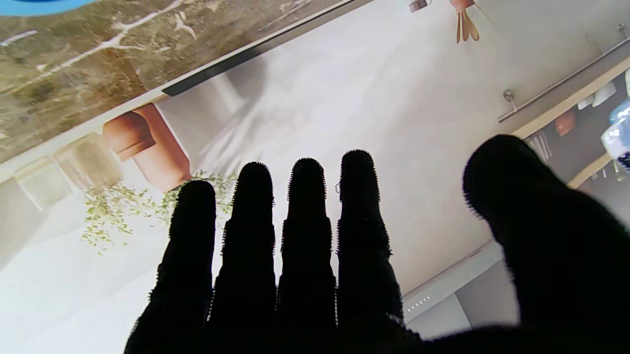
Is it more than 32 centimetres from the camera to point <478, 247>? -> Yes
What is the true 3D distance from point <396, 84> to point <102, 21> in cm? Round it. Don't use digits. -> Fifty-five centimetres
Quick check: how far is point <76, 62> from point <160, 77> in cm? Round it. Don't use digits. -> Fourteen centimetres
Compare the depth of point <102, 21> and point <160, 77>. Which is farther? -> Point <160, 77>
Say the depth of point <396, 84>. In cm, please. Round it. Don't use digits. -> Sixty-one centimetres
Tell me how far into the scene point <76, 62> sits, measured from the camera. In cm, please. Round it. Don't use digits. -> Twenty-five centimetres
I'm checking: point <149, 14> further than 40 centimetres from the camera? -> No
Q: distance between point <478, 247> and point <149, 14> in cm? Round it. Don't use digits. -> Seventy-six centimetres
